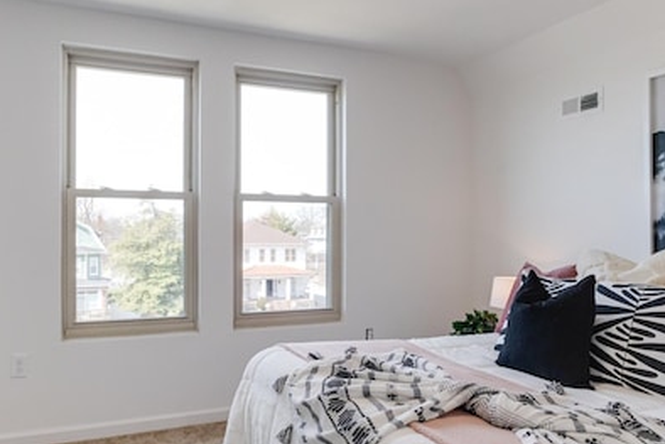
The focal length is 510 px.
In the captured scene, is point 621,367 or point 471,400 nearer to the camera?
point 471,400

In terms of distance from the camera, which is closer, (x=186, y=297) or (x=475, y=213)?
(x=186, y=297)

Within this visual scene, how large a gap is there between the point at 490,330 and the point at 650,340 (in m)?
1.48

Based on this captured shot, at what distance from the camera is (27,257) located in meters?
2.71

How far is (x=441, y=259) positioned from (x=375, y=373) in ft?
7.97

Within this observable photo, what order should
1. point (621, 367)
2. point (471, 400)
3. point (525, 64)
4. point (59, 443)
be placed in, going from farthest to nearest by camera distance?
1. point (525, 64)
2. point (59, 443)
3. point (621, 367)
4. point (471, 400)

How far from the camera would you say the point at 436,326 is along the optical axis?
12.8ft

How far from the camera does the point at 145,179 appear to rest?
310 cm

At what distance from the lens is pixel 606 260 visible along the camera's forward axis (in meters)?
2.44

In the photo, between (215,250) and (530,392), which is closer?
(530,392)

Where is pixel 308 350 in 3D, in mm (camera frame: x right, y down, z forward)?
(-105, 529, 2087)

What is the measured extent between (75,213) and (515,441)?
8.63 feet

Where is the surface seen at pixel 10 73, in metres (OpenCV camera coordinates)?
(-1.76, -0.81, 2.70)

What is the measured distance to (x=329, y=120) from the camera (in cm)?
367

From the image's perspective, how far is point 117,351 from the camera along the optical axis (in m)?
2.90

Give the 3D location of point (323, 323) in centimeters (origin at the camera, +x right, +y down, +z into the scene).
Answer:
(-7, 70, 351)

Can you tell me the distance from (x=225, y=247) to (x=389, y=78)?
170 cm

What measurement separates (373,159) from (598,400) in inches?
90.9

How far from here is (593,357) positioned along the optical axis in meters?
1.96

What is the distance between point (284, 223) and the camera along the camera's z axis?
11.4ft

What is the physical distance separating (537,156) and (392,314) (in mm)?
1455

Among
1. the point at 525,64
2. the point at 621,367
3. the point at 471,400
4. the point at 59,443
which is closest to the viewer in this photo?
the point at 471,400

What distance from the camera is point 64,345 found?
9.12ft
